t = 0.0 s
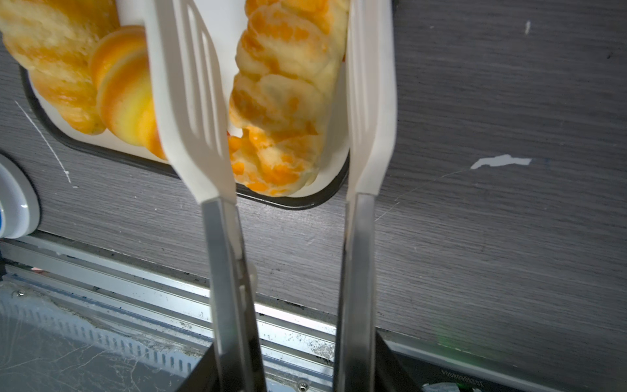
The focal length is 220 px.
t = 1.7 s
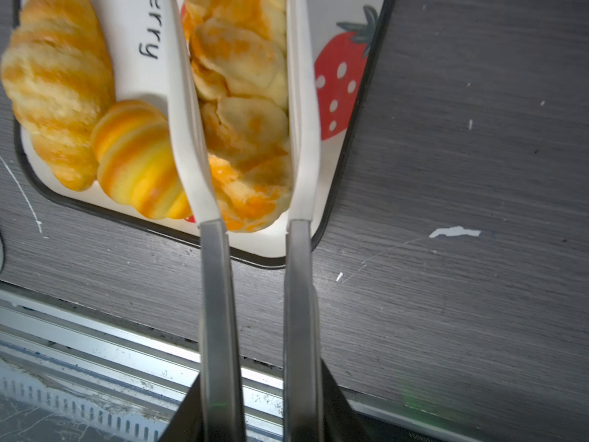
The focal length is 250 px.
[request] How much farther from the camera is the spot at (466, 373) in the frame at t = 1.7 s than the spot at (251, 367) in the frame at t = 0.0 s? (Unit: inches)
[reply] 6.4 in
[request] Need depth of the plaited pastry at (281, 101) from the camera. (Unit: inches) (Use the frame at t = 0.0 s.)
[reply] 4.4 in
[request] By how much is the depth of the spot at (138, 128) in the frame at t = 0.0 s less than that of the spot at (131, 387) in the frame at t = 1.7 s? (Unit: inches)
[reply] 4.1 in
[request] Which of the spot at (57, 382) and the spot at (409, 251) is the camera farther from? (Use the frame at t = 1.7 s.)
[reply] The spot at (57, 382)
